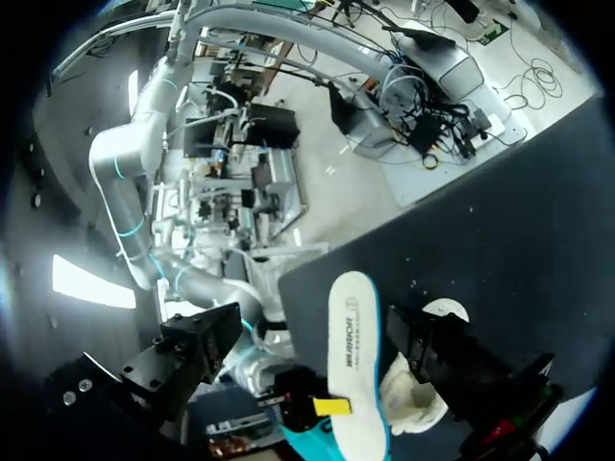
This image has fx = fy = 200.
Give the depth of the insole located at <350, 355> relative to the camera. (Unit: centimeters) Approx. 16.7cm.
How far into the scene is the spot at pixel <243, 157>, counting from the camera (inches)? Approx. 120.8in.
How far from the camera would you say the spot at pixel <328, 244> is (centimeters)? Approx. 167.7cm.
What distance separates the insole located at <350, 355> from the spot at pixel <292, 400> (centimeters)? Approx. 12.9cm.
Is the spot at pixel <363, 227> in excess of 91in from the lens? No.
